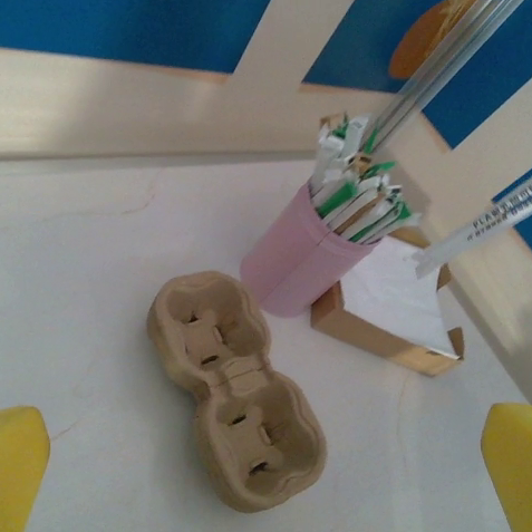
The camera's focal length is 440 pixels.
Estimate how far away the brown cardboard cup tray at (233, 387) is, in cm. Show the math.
Actual size: about 21.1 cm
Edges: (186, 276), (286, 500)
Apparent size = sqrt((286 - 186)^2 + (500 - 276)^2) = 245 px
Depth = focal length * actual size / apparent size = 440 * 21.1 / 245 = 37.9 cm
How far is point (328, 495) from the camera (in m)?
0.447
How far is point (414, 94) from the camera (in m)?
0.786
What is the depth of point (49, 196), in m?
0.486
